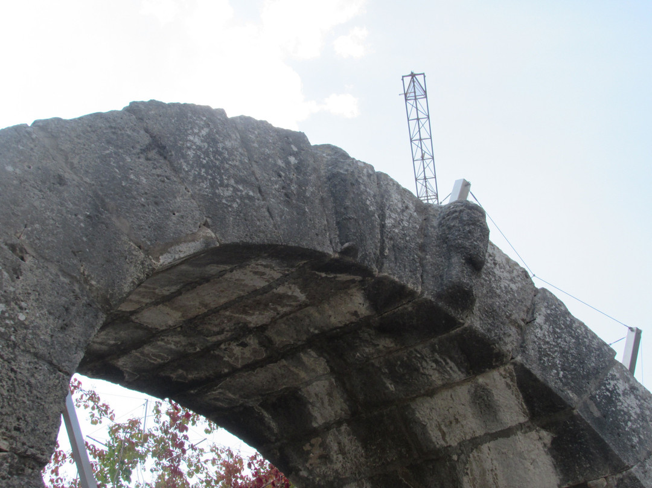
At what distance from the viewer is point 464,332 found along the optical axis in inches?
103

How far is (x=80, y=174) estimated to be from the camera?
71.3 inches

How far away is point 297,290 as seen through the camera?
2494 mm

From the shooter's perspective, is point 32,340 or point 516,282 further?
point 516,282

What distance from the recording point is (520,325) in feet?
9.13

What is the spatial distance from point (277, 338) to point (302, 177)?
2.46ft

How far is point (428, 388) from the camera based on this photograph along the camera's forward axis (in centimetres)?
281

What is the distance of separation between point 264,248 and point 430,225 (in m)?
0.96

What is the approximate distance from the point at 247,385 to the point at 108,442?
188 inches

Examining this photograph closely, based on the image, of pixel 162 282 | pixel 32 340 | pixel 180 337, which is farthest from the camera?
pixel 180 337

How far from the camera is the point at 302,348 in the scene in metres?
2.80

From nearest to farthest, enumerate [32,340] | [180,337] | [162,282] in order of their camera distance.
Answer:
[32,340] < [162,282] < [180,337]

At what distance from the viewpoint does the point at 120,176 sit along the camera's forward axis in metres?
1.89

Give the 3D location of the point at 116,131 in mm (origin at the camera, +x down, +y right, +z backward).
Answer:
(-357, -670, -1985)

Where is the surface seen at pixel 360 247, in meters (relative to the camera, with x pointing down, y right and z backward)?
(0.02, 0.13, -2.40)

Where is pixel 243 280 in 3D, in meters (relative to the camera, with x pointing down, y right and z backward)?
(0.14, -0.31, -2.34)

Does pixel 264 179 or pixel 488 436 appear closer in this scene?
pixel 264 179

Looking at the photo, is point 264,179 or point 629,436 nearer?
point 264,179

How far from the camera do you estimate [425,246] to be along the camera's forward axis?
2727mm

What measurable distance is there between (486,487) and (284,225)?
4.98 ft

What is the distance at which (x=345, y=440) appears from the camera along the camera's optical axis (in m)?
3.05

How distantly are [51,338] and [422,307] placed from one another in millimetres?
1491

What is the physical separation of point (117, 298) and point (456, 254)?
1.46m
